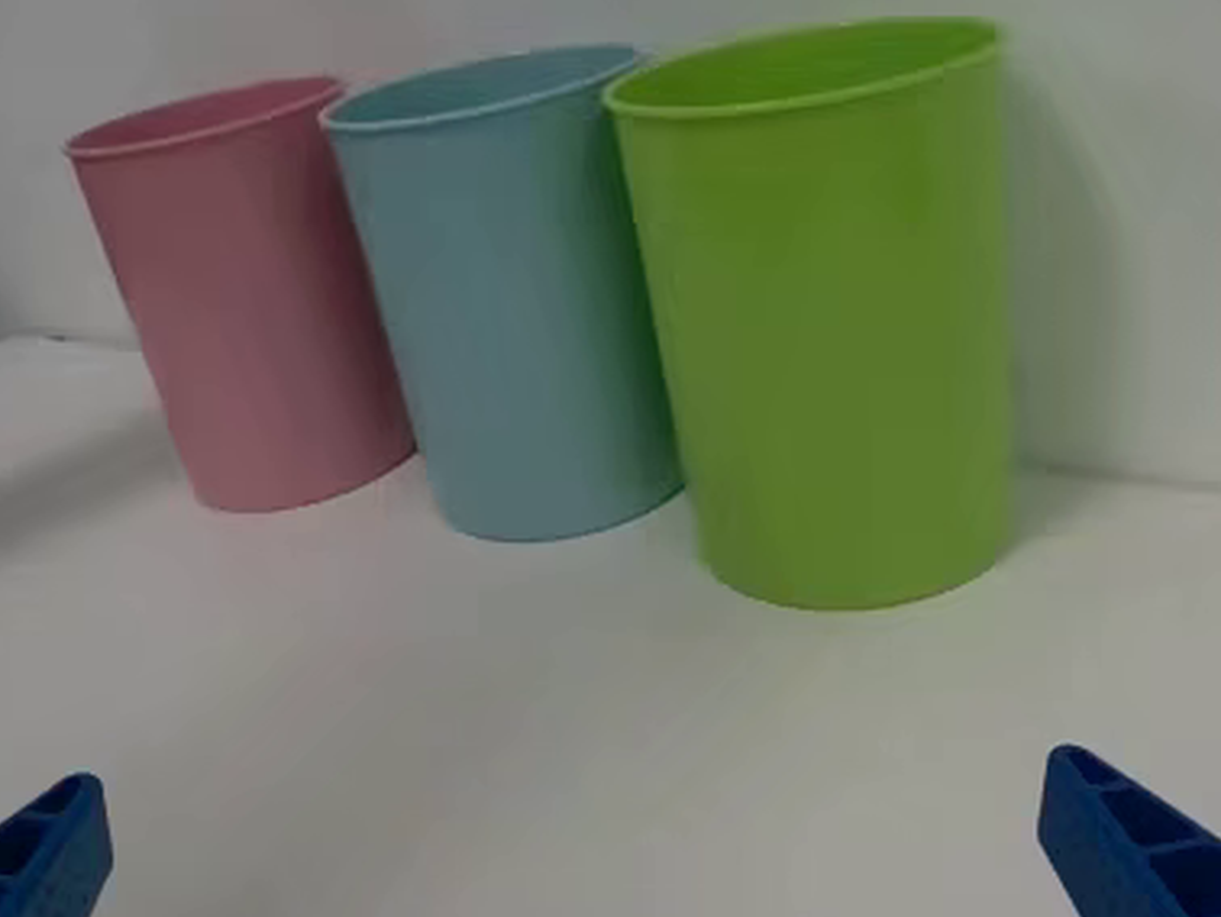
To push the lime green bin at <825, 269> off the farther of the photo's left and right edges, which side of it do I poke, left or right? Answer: right
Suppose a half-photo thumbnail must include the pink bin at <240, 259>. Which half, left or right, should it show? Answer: left
